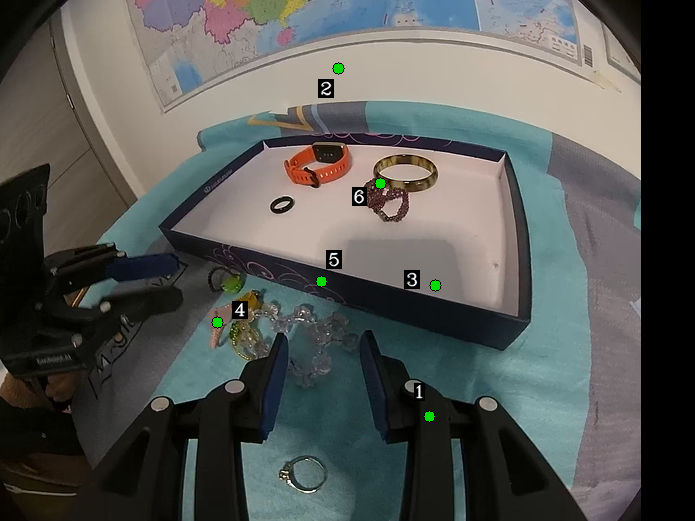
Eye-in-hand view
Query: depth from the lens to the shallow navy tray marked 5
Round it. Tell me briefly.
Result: It's about 0.14 metres away.
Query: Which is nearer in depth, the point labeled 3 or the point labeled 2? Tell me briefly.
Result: Pretty sure it's the point labeled 3.
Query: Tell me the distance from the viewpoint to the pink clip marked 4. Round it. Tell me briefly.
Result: Its depth is about 0.16 metres.
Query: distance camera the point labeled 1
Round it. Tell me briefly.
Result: It's roughly 0.06 metres from the lens.
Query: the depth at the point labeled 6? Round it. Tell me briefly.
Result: I'd say 0.21 metres.
